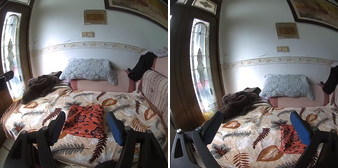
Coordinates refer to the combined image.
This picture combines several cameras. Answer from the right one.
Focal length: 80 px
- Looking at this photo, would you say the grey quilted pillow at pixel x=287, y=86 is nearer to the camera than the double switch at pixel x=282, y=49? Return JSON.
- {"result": true}
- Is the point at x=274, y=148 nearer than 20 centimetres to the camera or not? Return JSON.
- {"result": false}
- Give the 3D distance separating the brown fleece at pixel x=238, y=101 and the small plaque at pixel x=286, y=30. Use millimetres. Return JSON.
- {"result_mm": 1193}
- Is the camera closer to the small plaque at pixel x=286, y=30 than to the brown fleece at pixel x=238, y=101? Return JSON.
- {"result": false}
